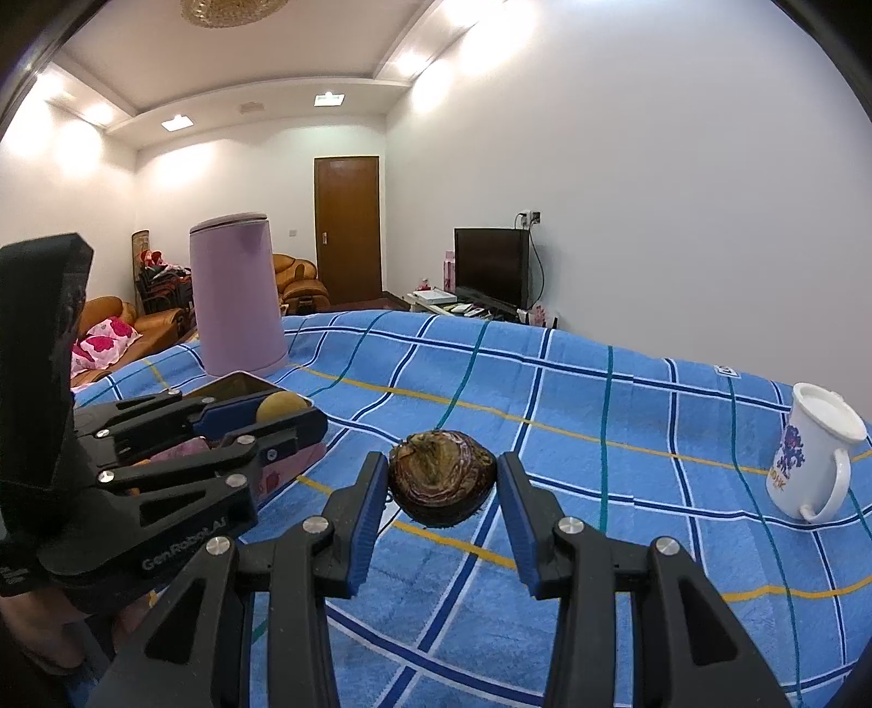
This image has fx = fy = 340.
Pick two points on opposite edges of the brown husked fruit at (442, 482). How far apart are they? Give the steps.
Physical size: about 3.7 cm
Edge pixels: (442, 429), (442, 528)
Apparent size = 528 - 429 = 99 px
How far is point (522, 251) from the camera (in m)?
1.656
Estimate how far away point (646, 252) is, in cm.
112.8
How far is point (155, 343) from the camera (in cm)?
203.8
